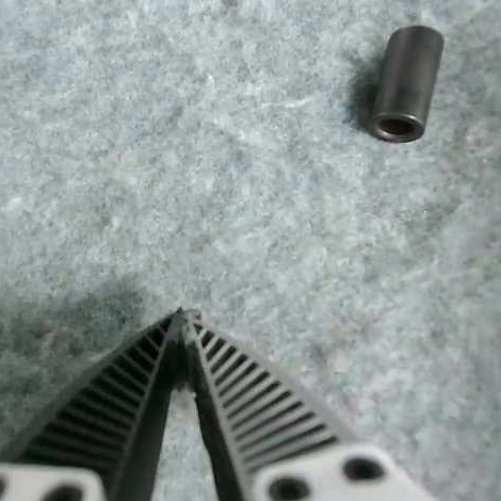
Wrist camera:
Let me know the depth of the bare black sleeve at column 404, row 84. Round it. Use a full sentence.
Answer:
Seen from the camera, the bare black sleeve at column 404, row 84 lies at a depth of 6 in.
